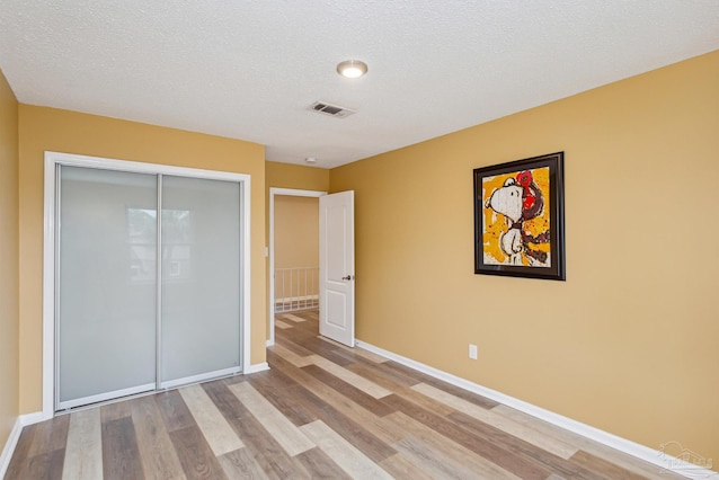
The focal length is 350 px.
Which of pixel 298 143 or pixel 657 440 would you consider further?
pixel 298 143

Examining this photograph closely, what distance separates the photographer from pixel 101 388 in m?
3.06

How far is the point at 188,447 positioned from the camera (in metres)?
2.43

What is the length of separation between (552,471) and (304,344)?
10.7 feet

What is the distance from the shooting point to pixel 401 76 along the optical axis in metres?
2.30

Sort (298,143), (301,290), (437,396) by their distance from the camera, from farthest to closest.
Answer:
(301,290) > (298,143) > (437,396)

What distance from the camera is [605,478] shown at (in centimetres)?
208

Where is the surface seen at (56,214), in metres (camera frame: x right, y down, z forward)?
(-2.45, -0.20, 2.86)

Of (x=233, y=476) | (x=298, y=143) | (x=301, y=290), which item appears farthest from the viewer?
(x=301, y=290)

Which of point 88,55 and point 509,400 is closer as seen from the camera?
point 88,55

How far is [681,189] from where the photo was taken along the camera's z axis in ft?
6.95

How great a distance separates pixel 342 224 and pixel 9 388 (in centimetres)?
341

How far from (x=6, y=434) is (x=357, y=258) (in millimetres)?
3527

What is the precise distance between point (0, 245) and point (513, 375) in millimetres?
3769

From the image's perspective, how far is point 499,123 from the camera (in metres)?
3.07

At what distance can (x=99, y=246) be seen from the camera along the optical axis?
3.04 metres

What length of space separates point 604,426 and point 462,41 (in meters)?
2.66

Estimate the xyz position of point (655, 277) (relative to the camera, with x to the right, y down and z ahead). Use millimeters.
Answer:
(1854, 237, 2222)

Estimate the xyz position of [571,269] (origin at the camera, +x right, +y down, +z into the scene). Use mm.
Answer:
(1563, 220, 2609)

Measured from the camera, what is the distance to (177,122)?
3.19 meters

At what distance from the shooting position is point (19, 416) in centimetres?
268

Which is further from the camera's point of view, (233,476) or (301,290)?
(301,290)

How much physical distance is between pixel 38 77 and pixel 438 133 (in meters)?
3.14
